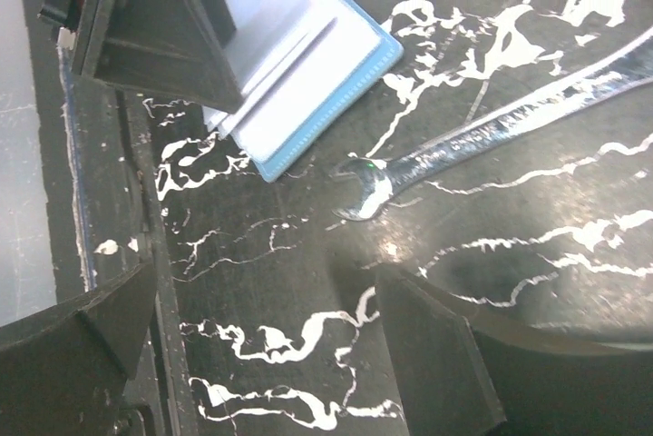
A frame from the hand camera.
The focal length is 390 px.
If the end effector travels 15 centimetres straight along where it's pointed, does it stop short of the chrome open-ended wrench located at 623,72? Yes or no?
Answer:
no
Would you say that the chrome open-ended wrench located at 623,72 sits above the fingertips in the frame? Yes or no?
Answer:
Yes.
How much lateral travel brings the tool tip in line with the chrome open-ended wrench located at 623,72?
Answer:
For the fingers to line up with the chrome open-ended wrench located at 623,72, the hand should shift 14.6 centimetres right.
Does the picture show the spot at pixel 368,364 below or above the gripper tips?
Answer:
The spot at pixel 368,364 appears below the gripper tips in the picture.
